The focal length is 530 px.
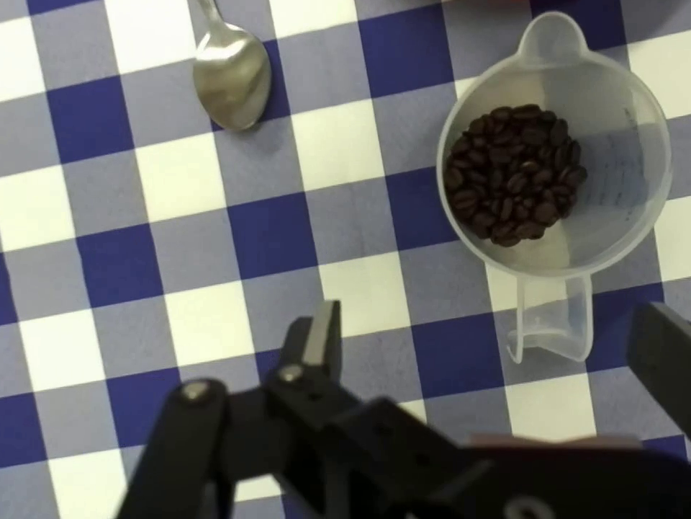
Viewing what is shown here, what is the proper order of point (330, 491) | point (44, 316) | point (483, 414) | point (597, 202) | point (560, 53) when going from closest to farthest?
1. point (330, 491)
2. point (560, 53)
3. point (597, 202)
4. point (483, 414)
5. point (44, 316)

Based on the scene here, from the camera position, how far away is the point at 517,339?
27.9 centimetres

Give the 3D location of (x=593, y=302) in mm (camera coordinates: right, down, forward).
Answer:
(131, 23, 271)

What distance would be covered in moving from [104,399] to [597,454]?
294 mm

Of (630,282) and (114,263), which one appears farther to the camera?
(114,263)

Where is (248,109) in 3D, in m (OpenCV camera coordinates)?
(-0.047, -0.074, 0.265)

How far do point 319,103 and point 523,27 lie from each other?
0.112 meters

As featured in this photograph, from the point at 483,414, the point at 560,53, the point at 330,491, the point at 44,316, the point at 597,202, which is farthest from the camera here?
the point at 44,316

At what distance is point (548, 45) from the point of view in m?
0.193

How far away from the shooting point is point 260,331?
0.300m

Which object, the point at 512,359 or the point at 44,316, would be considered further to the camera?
the point at 44,316

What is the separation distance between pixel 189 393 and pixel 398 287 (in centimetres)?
18.8

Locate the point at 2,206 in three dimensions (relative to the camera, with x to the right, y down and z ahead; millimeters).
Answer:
(-195, -30, 317)

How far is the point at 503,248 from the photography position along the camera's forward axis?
10.54 inches

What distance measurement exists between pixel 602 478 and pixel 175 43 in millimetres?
291

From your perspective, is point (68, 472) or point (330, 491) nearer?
point (330, 491)

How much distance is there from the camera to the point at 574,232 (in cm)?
26.8

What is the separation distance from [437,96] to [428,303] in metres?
0.110

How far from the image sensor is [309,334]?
0.136 meters

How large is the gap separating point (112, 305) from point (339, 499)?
0.825ft

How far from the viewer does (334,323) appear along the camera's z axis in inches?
5.54

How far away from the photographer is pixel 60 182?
310mm

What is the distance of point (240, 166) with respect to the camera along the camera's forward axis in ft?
0.964
